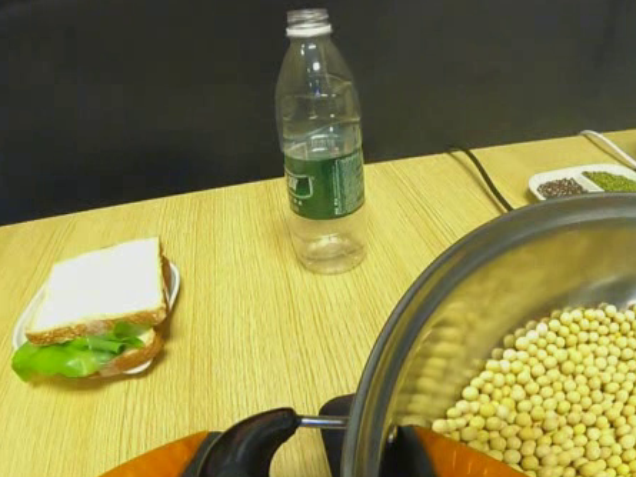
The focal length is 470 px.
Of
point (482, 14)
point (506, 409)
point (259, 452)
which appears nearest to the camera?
point (259, 452)

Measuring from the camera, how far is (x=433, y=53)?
0.519 metres

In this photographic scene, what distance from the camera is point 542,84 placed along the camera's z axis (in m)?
0.549

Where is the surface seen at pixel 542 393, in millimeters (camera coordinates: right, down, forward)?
(95, 75, 168)

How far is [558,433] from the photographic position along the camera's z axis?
0.493 ft

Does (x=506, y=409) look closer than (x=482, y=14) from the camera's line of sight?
Yes

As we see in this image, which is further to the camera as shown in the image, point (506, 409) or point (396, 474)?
point (506, 409)

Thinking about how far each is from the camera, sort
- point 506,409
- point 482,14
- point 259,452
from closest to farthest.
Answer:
point 259,452
point 506,409
point 482,14

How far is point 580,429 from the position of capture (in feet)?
0.488

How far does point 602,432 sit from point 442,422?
6.9 centimetres

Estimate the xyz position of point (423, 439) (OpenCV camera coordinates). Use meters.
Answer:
(0.033, 0.070, 0.126)

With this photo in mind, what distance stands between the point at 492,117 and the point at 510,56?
0.103m

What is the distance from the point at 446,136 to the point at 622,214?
1.449 feet

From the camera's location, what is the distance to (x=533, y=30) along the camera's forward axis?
0.498 m

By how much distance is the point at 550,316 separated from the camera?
0.198 meters

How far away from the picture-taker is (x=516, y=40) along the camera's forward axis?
508mm

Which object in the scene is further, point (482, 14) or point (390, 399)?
point (482, 14)

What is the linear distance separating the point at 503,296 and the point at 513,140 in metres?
0.511

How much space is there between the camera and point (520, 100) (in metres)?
0.565

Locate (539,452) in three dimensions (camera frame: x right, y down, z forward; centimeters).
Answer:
(8.6, 9.5, 14.5)

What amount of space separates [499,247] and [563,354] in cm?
7.1

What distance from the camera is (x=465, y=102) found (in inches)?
22.29

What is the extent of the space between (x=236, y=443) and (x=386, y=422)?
44mm
